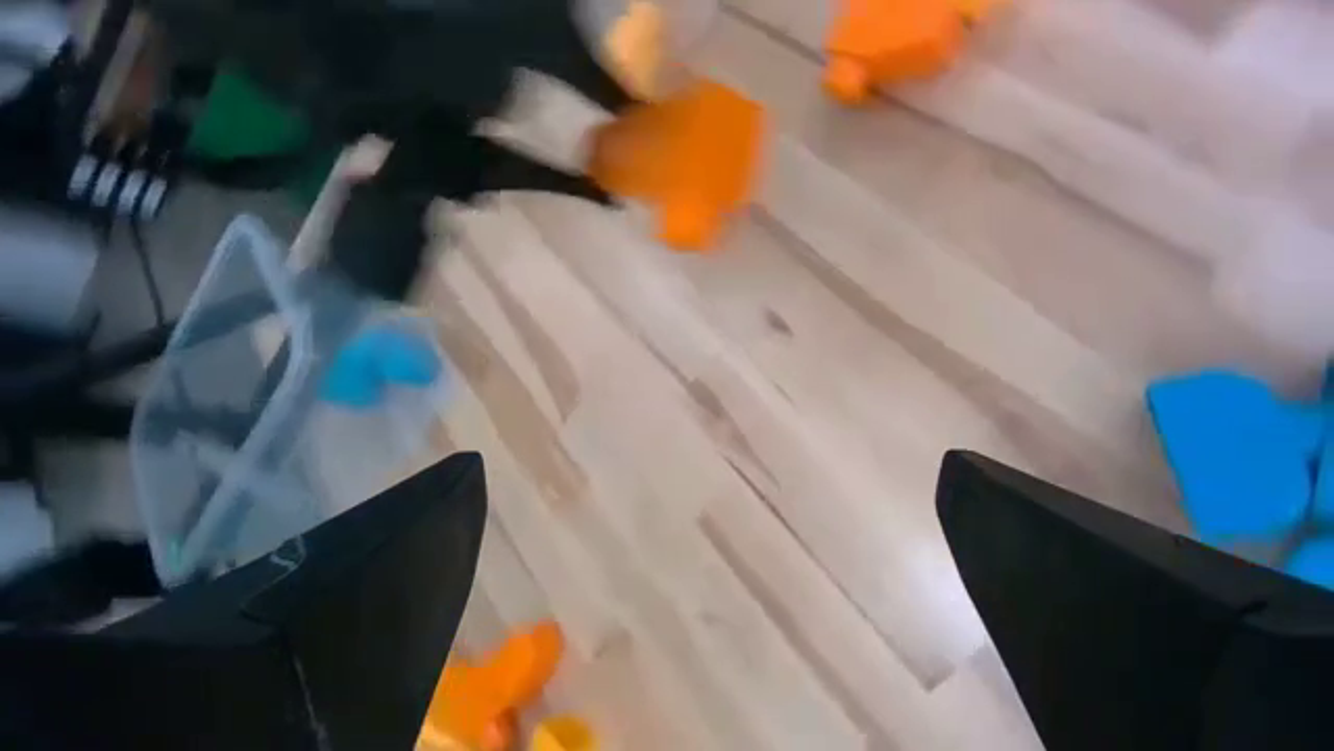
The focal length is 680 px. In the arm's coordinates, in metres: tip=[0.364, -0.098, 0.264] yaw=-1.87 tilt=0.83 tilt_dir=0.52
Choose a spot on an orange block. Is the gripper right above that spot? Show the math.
Orange block: at (674, 159)
Going straight down, the gripper lands at: (1050, 487)
Offset right in the picture ~ -0.084 m
Offset up in the picture ~ 0.120 m
Picture right, in the arm's axes = (cos(yaw), sin(yaw)) = (cos(-1.87), sin(-1.87)) = (-0.295, -0.956)
Picture up, in the arm's axes = (-sin(yaw), cos(yaw)) = (0.956, -0.295)
Move = offset right * picture right + offset up * picture up = -0.084 * (-0.295, -0.956) + 0.120 * (0.956, -0.295) = (0.139, 0.045) m
Goal = tip + move = (0.364, -0.098) + (0.139, 0.045) = (0.503, -0.053) m
Length of the move = sqrt(0.139**2 + 0.045**2) = 0.146 m
Lined up (within 0.02 m)? 0.146 >= 0.02, so no
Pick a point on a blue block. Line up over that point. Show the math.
Blue block: at (1239, 439)
Going straight down, the gripper lands at: (1050, 487)
Offset right in the picture ~ 0.071 m
Offset up in the picture ~ 0.019 m
Picture right, in the arm's axes = (cos(yaw), sin(yaw)) = (cos(-1.87), sin(-1.87)) = (-0.295, -0.956)
Picture up, in the arm's axes = (-sin(yaw), cos(yaw)) = (0.956, -0.295)
Move = offset right * picture right + offset up * picture up = 0.071 * (-0.295, -0.956) + 0.019 * (0.956, -0.295) = (-0.003, -0.073) m
Goal = tip + move = (0.364, -0.098) + (-0.003, -0.073) = (0.361, -0.171) m
Length of the move = sqrt((-0.003)**2 + (-0.073)**2) = 0.073 m
Lined up before the move (within 0.02 m)? 0.073 >= 0.02, so no
